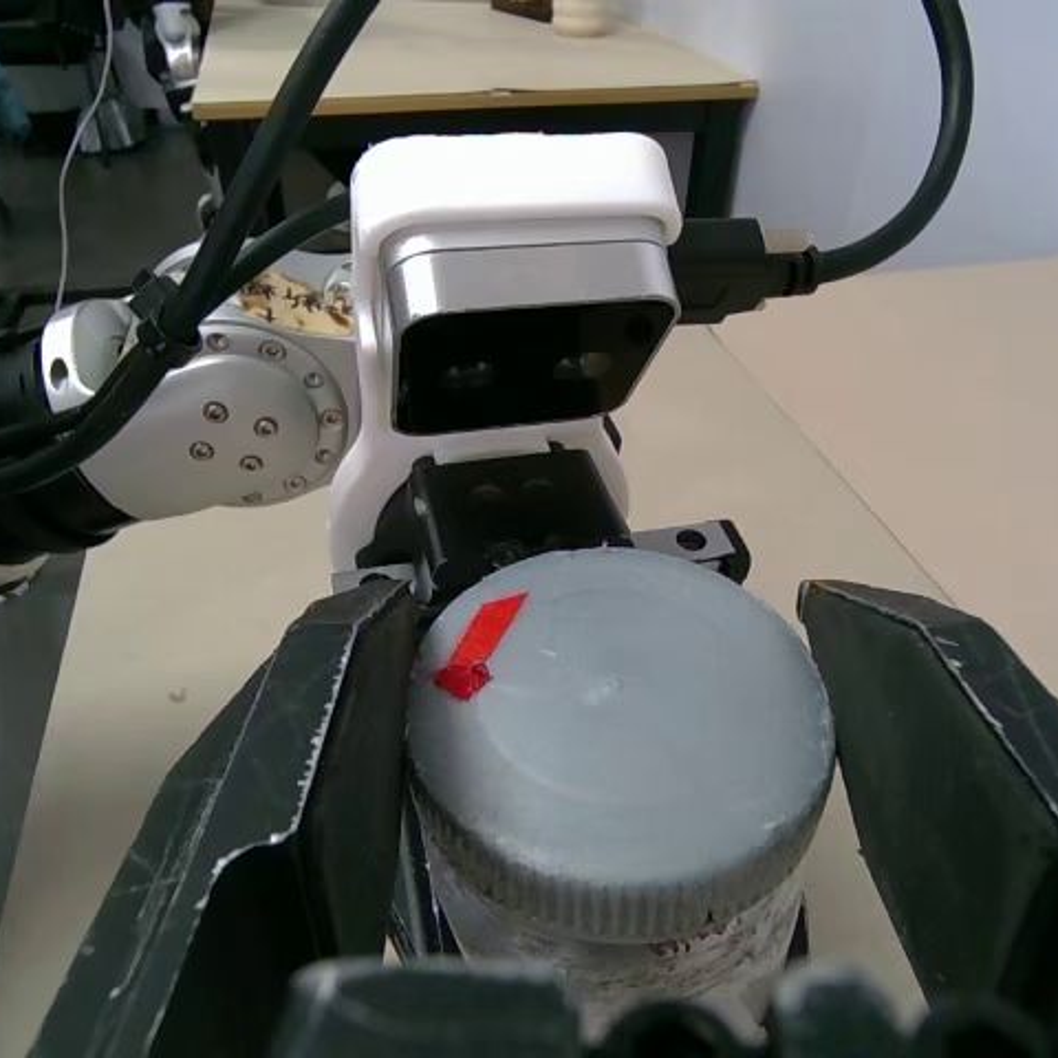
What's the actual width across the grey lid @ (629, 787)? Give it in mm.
43mm.

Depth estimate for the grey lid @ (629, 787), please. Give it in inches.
3.3in.

